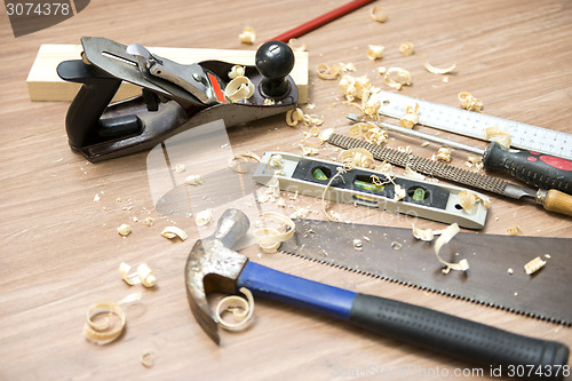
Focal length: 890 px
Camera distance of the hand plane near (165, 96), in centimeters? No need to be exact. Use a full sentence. The depth of the hand plane near (165, 96) is 83cm.
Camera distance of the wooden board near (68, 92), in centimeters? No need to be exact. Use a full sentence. The depth of the wooden board near (68, 92) is 92cm.
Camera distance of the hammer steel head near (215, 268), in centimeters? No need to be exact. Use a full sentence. The depth of the hammer steel head near (215, 268) is 73cm.
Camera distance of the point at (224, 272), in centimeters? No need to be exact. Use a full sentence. The depth of the point at (224, 272) is 73cm.
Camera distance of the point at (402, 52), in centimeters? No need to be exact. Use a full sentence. The depth of the point at (402, 52) is 99cm.
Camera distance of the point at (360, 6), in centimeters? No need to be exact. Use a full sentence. The depth of the point at (360, 6) is 105cm.
